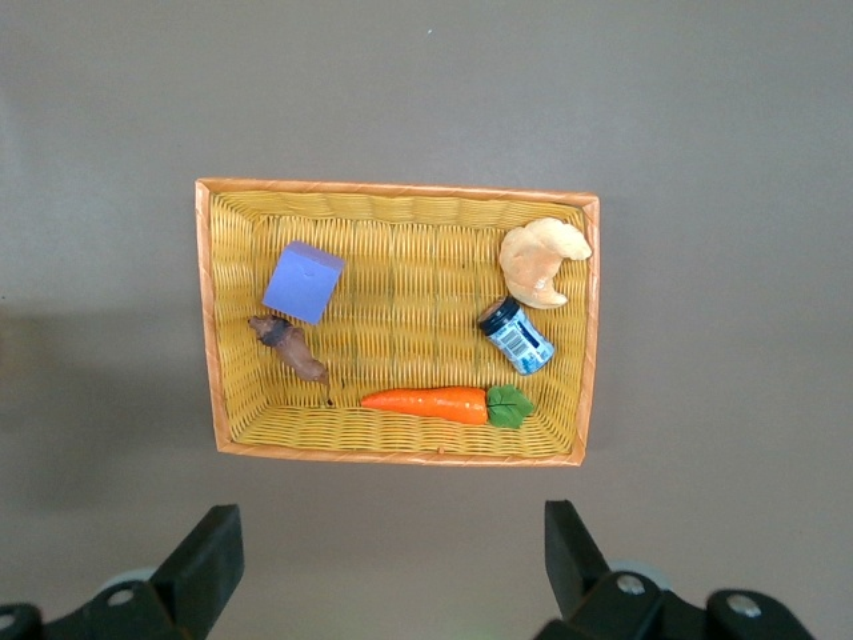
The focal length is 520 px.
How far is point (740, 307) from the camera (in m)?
0.581
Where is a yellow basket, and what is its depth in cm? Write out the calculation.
Position in the image: (419, 247)
Endpoints: (204, 316), (596, 332)
Size in pixels = sqrt((596 - 204)^2 + (332 - 316)^2) = 392 px
Physical size: about 39.3 cm
Distance = focal length * physical size / size in pixels = 520 * 39.3 / 392 = 52.1 cm
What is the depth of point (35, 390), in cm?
59.6
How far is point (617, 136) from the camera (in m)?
0.549
